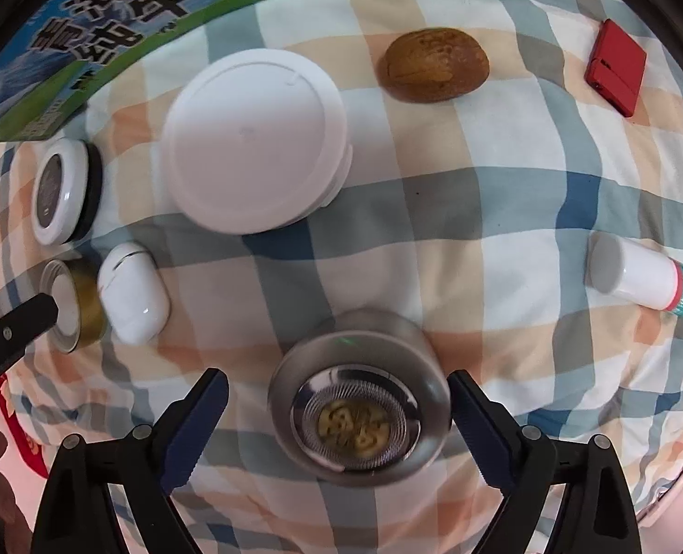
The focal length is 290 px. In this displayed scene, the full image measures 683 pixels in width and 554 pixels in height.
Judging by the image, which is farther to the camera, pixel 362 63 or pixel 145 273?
pixel 145 273

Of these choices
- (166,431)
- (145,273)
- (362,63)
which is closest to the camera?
(166,431)

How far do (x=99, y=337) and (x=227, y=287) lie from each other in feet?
0.334

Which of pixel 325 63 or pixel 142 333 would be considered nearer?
pixel 325 63

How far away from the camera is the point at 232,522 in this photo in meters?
0.145

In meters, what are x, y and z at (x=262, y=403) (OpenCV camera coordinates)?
(-0.036, 0.058, 0.119)

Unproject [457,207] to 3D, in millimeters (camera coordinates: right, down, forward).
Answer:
(43, -26, 99)

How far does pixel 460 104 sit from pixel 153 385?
19.6cm

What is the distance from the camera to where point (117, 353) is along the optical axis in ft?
0.391

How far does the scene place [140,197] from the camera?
0.101m

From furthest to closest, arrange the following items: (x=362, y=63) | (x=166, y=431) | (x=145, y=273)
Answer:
(x=145, y=273)
(x=362, y=63)
(x=166, y=431)

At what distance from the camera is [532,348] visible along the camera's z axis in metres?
0.107

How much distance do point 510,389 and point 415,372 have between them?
73 mm

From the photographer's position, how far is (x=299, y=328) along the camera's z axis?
0.369ft

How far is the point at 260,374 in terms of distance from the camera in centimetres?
11.8

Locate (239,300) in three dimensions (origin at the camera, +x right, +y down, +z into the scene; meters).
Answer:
(-0.041, 0.009, 0.109)

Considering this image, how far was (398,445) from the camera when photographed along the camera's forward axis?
0.082 m

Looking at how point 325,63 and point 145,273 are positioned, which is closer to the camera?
point 325,63

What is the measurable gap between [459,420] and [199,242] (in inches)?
4.81

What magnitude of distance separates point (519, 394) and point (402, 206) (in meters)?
0.109

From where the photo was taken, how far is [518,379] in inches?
4.42

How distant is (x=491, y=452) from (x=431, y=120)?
11.3cm

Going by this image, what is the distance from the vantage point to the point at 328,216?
10.3 centimetres
